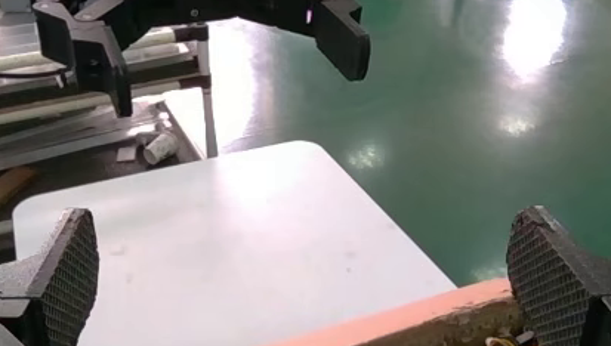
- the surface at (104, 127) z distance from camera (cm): 193.2
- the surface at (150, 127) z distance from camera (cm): 192.5
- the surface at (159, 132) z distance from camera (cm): 187.4
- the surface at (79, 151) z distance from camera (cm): 183.8
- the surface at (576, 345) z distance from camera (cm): 11.7
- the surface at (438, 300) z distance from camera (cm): 51.5
